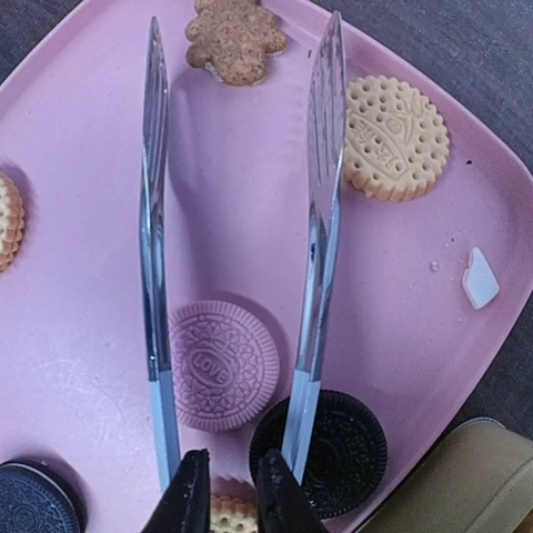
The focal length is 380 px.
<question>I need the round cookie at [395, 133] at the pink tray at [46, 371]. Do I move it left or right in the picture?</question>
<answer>left</answer>
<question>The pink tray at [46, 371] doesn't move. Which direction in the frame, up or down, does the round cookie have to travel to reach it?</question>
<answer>down</answer>
